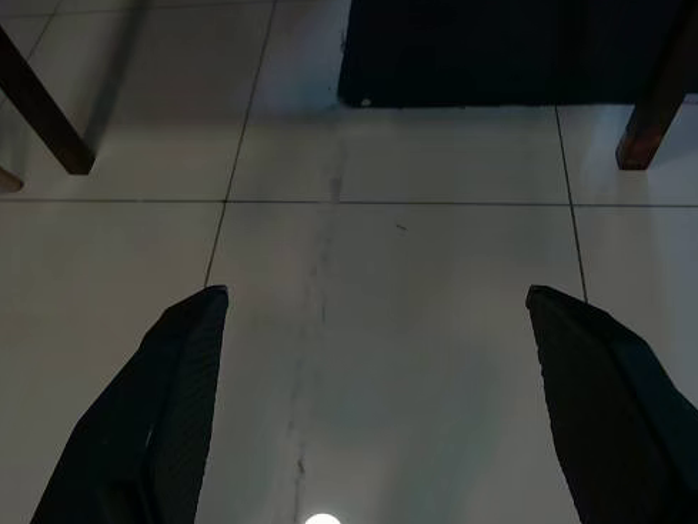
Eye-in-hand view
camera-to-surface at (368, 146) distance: 37 in
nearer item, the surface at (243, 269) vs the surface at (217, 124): The surface at (243, 269)
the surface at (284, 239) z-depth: 34 in
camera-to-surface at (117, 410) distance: 3 in
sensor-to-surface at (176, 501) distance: 3 in
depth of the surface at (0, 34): 30 in
